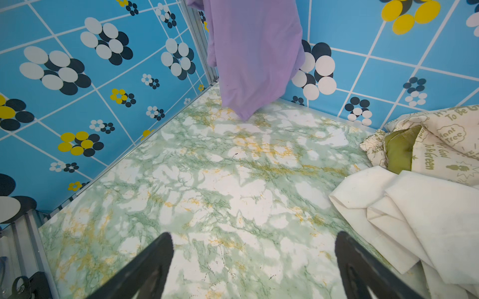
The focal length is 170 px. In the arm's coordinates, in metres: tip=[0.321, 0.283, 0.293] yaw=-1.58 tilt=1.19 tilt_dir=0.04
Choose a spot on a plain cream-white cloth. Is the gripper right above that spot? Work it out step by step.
Plain cream-white cloth: pixel (438, 204)
Going straight down, the gripper lands at: (268, 282)
Error right in the image ≈ 0.281 m
Error up in the image ≈ 0.084 m
Image right, in the arm's axes = (cos(yaw), sin(yaw)) = (cos(-1.58), sin(-1.58)) = (-0.009, -1.000)
Image up, in the arm's axes = (-sin(yaw), cos(yaw)) = (1.000, -0.009)
Move = error right · image right + error up · image up = 0.281 · (-0.009, -1.000) + 0.084 · (1.000, -0.009) = (0.081, -0.282) m
Target = tip + move = (0.321, 0.283) + (0.081, -0.282) = (0.402, 0.001) m
Distance to move = √(0.081² + (-0.282)²) = 0.293 m
Lined up (within 0.02 m)? 0.293 ≥ 0.02, so no
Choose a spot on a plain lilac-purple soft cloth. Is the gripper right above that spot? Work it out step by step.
Plain lilac-purple soft cloth: pixel (242, 47)
Going straight down, the gripper lands at: (268, 282)
Error right in the image ≈ -0.027 m
Error up in the image ≈ 0.420 m
Image right, in the arm's axes = (cos(yaw), sin(yaw)) = (cos(-1.58), sin(-1.58)) = (-0.009, -1.000)
Image up, in the arm's axes = (-sin(yaw), cos(yaw)) = (1.000, -0.009)
Move = error right · image right + error up · image up = -0.027 · (-0.009, -1.000) + 0.420 · (1.000, -0.009) = (0.420, 0.023) m
Target = tip + move = (0.321, 0.283) + (0.420, 0.023) = (0.741, 0.306) m
Distance to move = √(0.420² + 0.023²) = 0.421 m
Lined up (within 0.02 m)? 0.421 ≥ 0.02, so no
